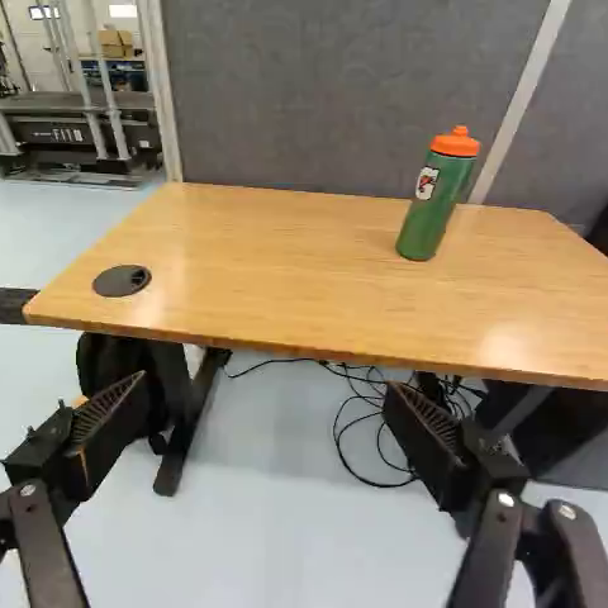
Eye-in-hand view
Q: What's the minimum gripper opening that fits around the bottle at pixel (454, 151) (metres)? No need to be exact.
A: 0.07 m
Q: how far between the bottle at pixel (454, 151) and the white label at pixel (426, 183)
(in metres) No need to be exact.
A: 0.06 m
